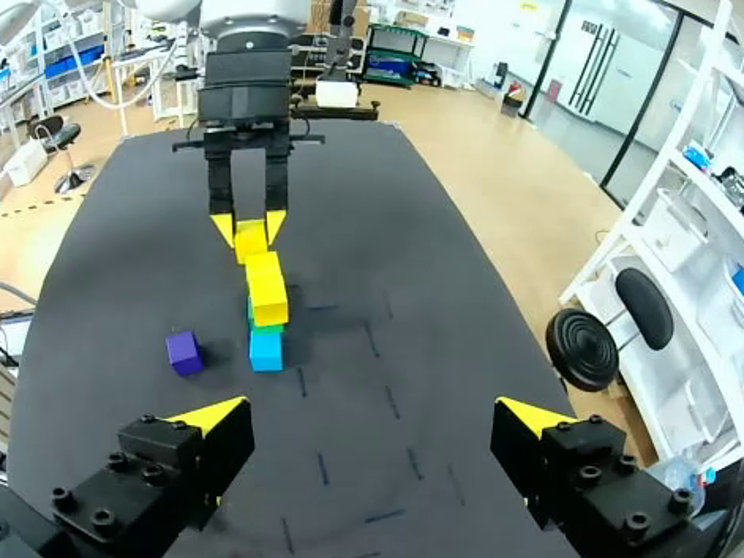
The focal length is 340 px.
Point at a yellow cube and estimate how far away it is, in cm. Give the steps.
Pixel: (267, 288)
Edges: (265, 274), (273, 324)
Apparent size = sqrt((273 - 265)**2 + (324 - 274)**2) = 51 px
True size ~ 4.4 cm
Depth = focal length * true size / apparent size = 340 * 4.4 / 51 = 29.3 cm
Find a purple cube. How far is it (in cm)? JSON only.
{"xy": [182, 348], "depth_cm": 27.5}
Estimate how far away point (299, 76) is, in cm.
298.1
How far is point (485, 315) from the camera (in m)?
0.418
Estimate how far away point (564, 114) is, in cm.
327.0
